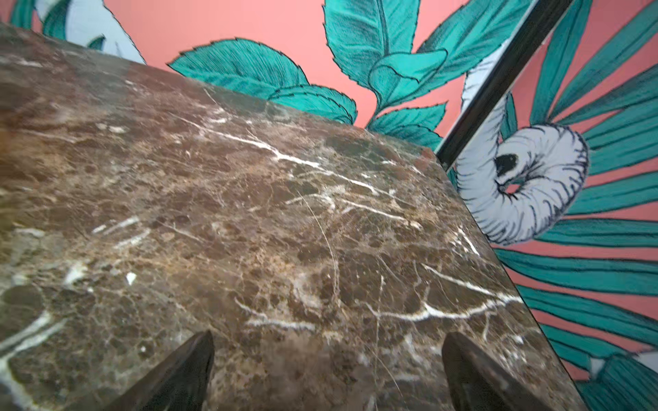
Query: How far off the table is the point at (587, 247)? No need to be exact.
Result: 5 centimeters.
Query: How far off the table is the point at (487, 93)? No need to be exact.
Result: 10 centimeters.
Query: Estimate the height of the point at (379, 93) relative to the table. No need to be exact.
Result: 5 centimeters.
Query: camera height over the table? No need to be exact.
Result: 17 centimeters.
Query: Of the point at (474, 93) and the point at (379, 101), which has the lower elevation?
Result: The point at (379, 101).
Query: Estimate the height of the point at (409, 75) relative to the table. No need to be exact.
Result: 9 centimeters.
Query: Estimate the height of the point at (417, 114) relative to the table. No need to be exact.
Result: 3 centimeters.
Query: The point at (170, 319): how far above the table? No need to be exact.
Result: 0 centimeters.
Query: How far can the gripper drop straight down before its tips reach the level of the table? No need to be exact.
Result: 7 centimeters.
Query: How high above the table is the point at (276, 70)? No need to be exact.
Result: 3 centimeters.
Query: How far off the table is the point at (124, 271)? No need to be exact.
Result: 0 centimeters.
